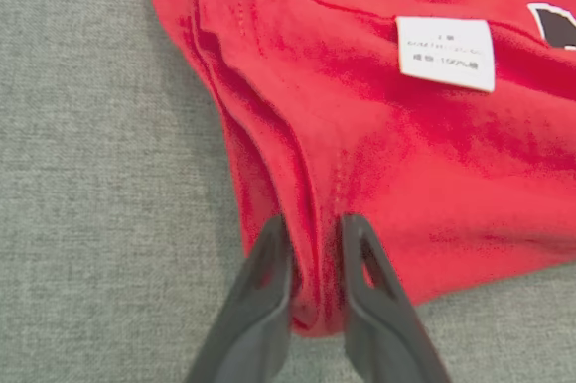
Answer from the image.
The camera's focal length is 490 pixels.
Q1. What's the grasp width for the white care label (cm)? Format: JSON
A1. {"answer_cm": 2.8}

Q2. i need the depth for the white care label
[cm] Format: JSON
A2. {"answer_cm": 14.4}

